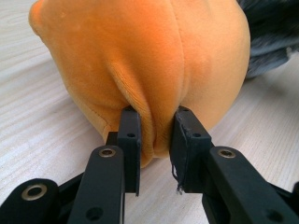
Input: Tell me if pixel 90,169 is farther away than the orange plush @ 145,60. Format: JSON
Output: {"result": false}
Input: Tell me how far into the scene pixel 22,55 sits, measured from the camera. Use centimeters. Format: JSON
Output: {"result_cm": 18.0}
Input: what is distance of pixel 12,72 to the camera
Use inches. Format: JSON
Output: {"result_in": 6.5}
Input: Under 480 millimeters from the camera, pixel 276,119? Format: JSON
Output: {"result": true}
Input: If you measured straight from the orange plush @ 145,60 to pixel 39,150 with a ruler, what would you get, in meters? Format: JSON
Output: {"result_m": 0.097}
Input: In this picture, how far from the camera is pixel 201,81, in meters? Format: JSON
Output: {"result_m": 0.098}
